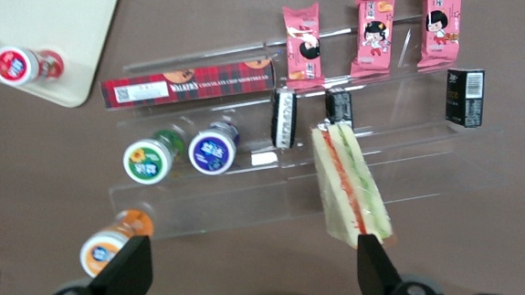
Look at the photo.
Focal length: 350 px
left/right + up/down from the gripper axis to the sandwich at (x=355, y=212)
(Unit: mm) Right 89 mm, down 74 mm
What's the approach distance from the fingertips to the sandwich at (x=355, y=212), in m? 0.208 m
